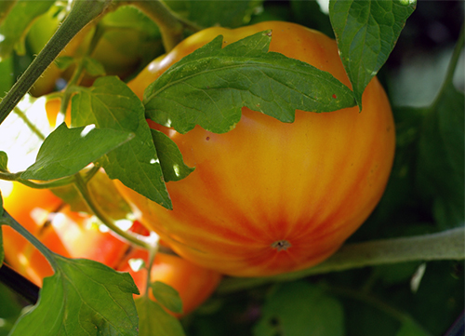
nearest pick (the tomato @ (274,170), the leaf stem @ (107,219)): the tomato
estimated width of the tomato @ (274,170): 9.1 centimetres
the green leaf @ (234,89) span across: 2.7 centimetres
